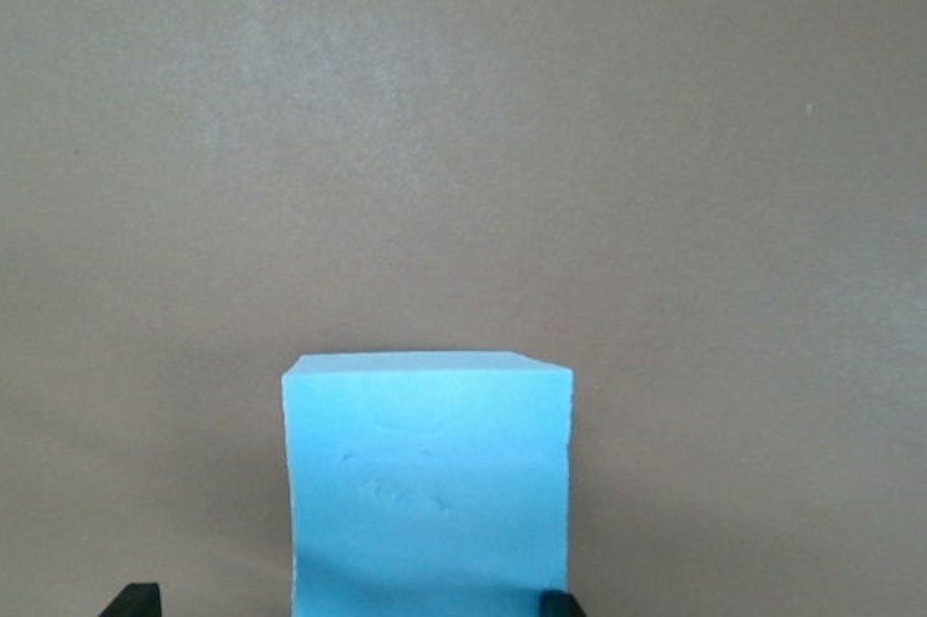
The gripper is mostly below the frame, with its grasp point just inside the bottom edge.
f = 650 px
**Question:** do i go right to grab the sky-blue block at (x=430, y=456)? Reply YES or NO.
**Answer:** YES

